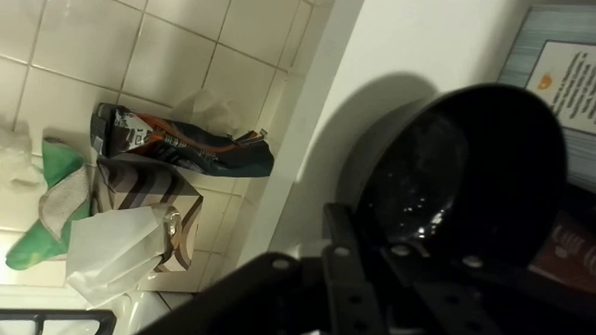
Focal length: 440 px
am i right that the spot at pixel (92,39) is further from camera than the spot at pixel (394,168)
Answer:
yes
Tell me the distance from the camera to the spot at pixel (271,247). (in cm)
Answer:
20.9
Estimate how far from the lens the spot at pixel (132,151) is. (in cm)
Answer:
54.5
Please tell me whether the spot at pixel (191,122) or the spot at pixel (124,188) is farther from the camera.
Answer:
spot at pixel (191,122)
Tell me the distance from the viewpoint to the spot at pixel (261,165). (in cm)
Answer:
62.0
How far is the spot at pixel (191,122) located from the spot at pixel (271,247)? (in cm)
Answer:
48.4
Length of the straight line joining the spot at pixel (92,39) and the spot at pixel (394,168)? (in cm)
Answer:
50.8
